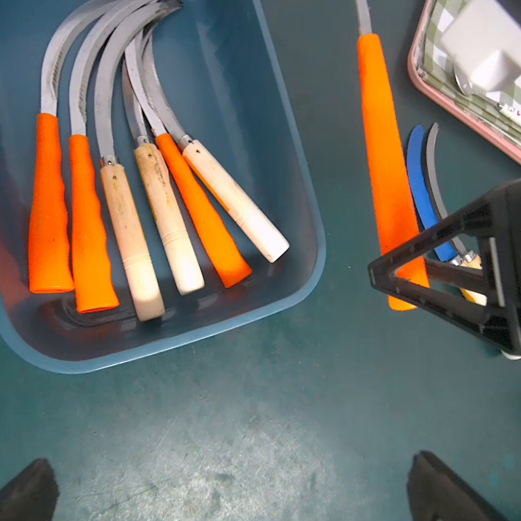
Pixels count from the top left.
State whether the blue blade at pixel (x=422, y=193) appears left or right of the gripper.
Answer:
Right.
How far should the end effector advance along its axis to be level with the blue blade at pixel (x=422, y=193)? Round it.
Answer:
Approx. 35 cm.
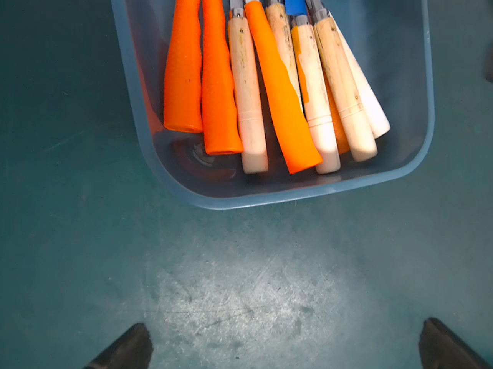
State whether the blue tub at pixel (x=430, y=93) appears left or right of the gripper.
Answer:
Right.
How far should the end effector advance along its axis to be level with the blue tub at pixel (x=430, y=93)? Round it.
Answer:
Approx. 19 cm.
